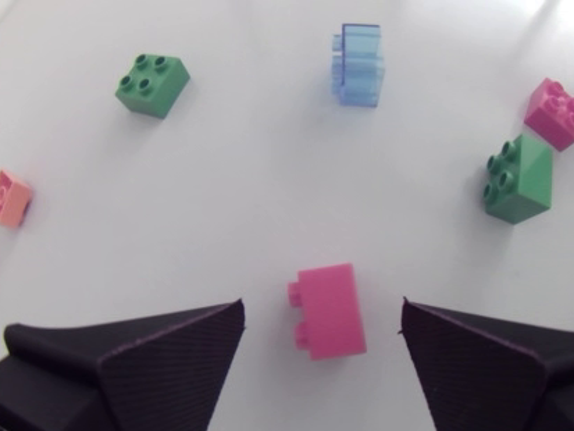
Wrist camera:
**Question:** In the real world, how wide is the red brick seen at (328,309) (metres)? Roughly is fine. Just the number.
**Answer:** 0.02

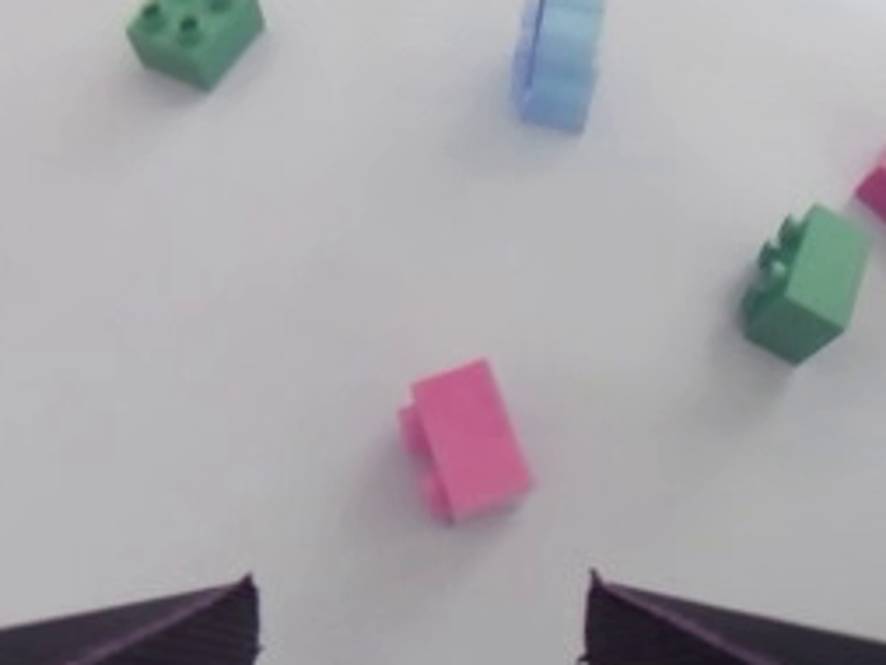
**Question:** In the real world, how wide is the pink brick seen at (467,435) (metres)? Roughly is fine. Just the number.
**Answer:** 0.02

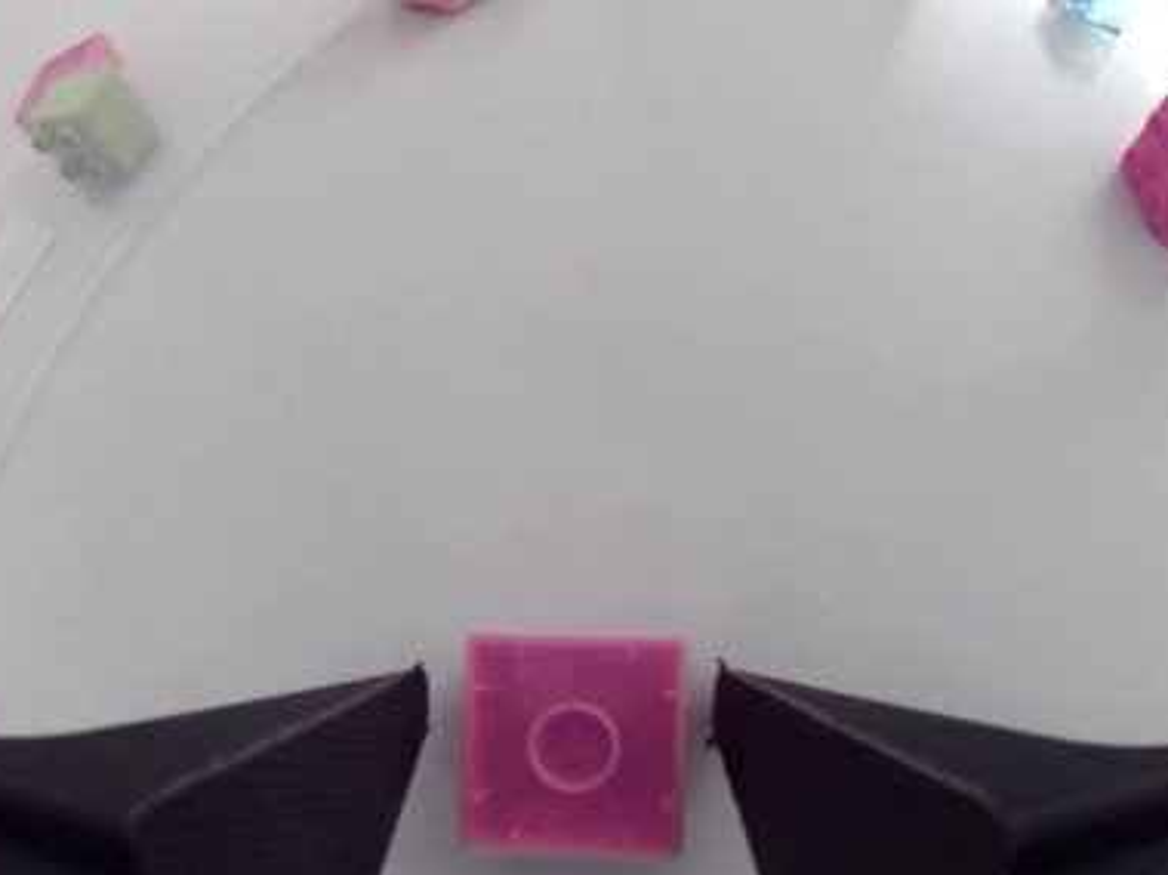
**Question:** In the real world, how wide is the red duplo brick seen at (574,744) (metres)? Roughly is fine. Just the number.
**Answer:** 0.03

